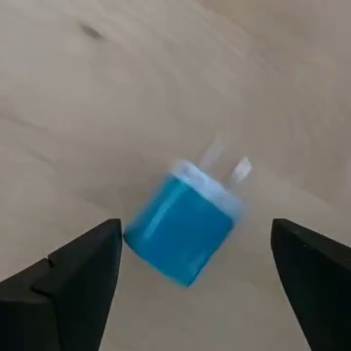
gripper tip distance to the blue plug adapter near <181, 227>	5 mm
